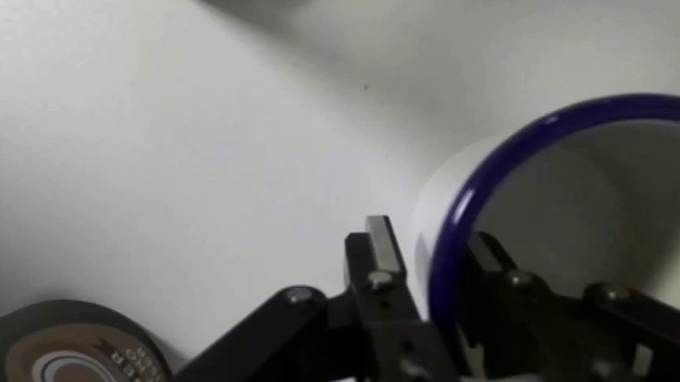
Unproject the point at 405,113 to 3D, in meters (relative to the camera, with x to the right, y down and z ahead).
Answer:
(0.024, -0.028, 0.204)

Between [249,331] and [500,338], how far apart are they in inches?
2.03

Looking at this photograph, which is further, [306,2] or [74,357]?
[306,2]

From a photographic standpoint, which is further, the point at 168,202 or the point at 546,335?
the point at 168,202

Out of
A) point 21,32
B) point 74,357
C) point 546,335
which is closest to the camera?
point 546,335

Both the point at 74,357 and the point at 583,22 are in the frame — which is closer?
the point at 74,357

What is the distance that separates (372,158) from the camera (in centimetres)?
20.5

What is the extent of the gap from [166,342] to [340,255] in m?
0.075

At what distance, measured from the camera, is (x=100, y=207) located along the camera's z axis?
204mm

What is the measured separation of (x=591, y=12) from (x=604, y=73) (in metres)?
0.022

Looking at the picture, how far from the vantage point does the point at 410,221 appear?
0.204 m

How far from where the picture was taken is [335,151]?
0.204m

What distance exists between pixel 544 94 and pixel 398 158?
0.188 ft

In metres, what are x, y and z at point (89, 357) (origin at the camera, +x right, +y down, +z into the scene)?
(-0.079, 0.053, 0.170)

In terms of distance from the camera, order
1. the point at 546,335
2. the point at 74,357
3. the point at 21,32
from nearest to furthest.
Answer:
the point at 546,335
the point at 74,357
the point at 21,32

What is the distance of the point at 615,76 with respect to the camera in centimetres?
20.4

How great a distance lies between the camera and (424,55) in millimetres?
203

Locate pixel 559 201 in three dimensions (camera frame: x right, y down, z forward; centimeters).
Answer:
(8.0, 0.4, 20.7)

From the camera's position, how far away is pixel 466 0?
201mm

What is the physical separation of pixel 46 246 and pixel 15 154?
3.7 cm

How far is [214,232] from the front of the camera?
0.206 metres

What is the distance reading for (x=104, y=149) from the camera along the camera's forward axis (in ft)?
0.666

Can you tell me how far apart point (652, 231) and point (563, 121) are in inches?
3.54
